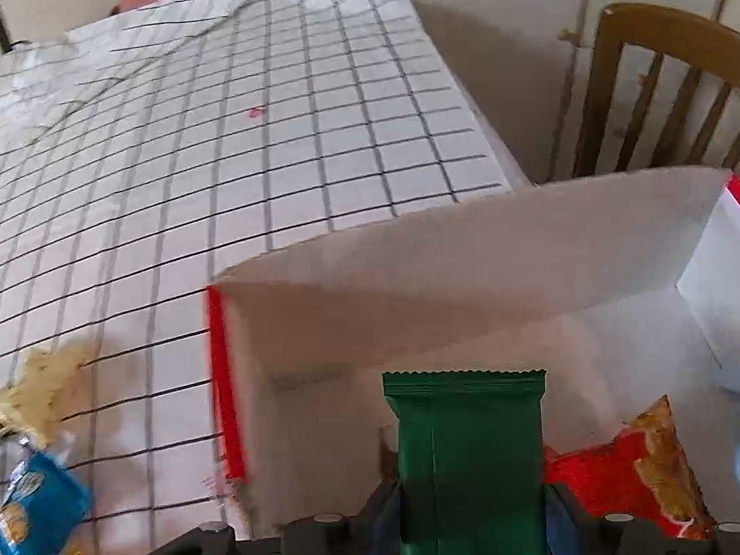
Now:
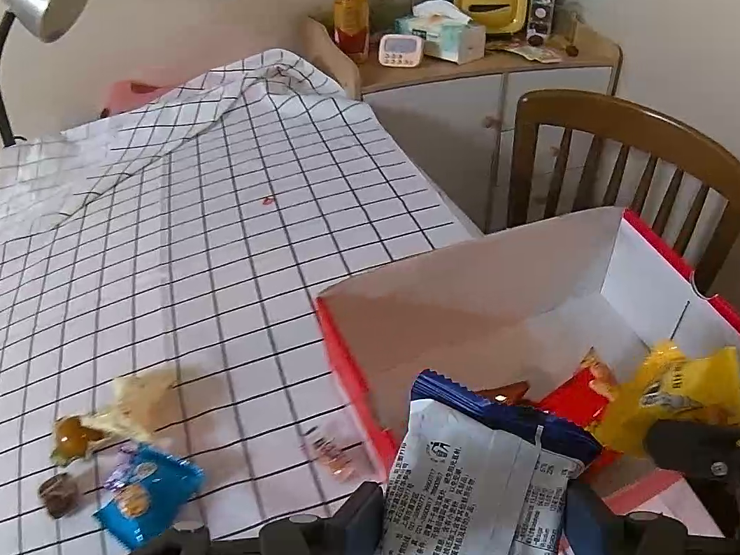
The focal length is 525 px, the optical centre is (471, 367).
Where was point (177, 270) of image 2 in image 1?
[131, 200]
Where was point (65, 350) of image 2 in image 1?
[2, 298]
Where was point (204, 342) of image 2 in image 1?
[135, 302]
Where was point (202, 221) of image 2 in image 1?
[176, 136]
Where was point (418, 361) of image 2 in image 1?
[390, 365]
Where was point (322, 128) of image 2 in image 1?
[348, 26]
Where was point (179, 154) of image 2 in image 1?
[178, 55]
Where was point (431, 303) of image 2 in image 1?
[406, 292]
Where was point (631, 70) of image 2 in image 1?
out of view
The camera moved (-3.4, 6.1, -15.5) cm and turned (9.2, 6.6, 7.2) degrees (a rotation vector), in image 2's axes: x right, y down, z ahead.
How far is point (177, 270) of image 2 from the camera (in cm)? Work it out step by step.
Same point in image 1: (131, 200)
Lens distortion: too large to triangulate
Depth: about 51.8 cm
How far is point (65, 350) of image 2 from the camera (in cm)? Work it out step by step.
Same point in image 1: (2, 298)
Lens distortion: too large to triangulate
Depth: about 43.5 cm
